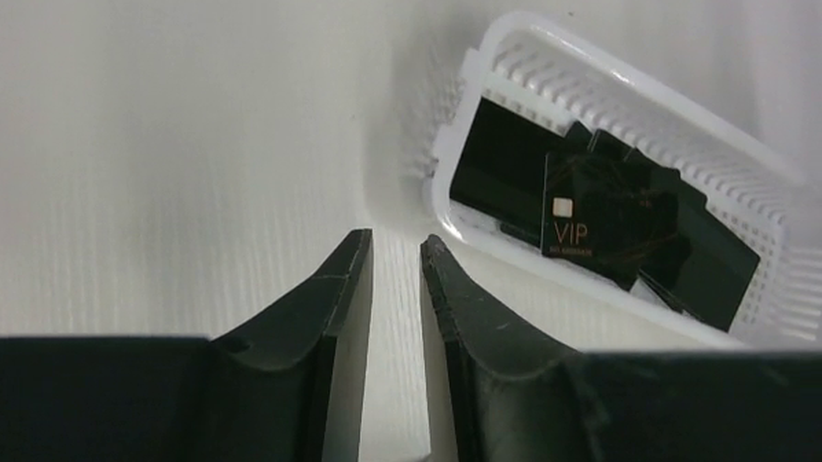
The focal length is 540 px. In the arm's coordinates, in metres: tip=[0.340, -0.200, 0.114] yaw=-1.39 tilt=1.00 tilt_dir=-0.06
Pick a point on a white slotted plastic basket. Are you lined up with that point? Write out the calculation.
White slotted plastic basket: at (529, 65)
Where the gripper would land if lowered straight down: (318, 240)
Offset right in the picture ≈ 0.104 m
Offset up in the picture ≈ 0.087 m
Picture right, in the arm's axes = (cos(yaw), sin(yaw)) = (cos(-1.39), sin(-1.39)) = (0.180, -0.984)
Picture up, in the arm's axes = (-sin(yaw), cos(yaw)) = (0.984, 0.180)
Move = offset right * picture right + offset up * picture up = 0.104 * (0.180, -0.984) + 0.087 * (0.984, 0.180) = (0.104, -0.087) m
New position = tip + move = (0.340, -0.200) + (0.104, -0.087) = (0.444, -0.287) m
Distance to move = sqrt(0.104^2 + (-0.087)^2) = 0.136 m
Lined up (within 0.02 m)? 0.136 >= 0.02, so no
